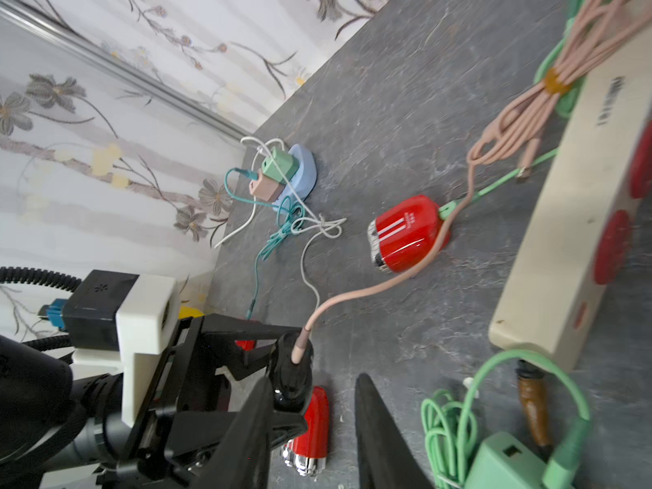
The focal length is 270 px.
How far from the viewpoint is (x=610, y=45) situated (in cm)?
15.0

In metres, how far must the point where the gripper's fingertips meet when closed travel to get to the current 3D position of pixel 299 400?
0.094

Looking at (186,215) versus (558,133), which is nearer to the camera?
(558,133)

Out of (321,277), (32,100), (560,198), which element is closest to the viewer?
(560,198)

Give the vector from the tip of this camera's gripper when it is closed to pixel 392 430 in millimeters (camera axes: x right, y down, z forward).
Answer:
(22, -4, -24)

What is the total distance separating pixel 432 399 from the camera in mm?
200

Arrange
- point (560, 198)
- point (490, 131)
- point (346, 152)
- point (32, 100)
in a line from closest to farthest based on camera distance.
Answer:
point (560, 198) < point (490, 131) < point (346, 152) < point (32, 100)

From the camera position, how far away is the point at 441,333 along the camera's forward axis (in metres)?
0.227

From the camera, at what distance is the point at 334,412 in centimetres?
28.7

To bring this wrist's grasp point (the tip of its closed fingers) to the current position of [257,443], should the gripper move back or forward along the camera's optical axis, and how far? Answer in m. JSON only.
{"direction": "back", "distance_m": 0.025}

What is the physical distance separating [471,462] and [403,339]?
0.089 meters

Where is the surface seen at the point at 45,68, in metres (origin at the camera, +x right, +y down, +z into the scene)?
(-0.653, -0.381, 0.585)

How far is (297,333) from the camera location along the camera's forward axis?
20.0 cm

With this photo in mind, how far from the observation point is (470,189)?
0.237 m

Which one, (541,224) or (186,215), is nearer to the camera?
(541,224)

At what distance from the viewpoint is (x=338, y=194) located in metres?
0.384

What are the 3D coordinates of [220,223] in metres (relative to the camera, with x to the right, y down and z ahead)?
(-0.330, -0.064, 0.835)

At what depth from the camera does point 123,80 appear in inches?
26.77

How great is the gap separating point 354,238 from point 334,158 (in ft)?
0.470

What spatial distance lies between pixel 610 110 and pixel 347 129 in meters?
0.302

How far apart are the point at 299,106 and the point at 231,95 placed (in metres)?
0.264

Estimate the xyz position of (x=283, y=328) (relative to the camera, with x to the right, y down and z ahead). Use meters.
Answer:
(-0.033, 0.059, 0.210)

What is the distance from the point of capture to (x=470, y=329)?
0.212 meters

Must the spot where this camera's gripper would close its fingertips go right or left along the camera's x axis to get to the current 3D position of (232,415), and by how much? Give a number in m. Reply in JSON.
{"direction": "left", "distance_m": 0.052}

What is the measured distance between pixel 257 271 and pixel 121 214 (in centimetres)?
44.2

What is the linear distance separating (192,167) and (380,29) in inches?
24.21

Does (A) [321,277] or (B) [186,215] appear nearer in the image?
(A) [321,277]
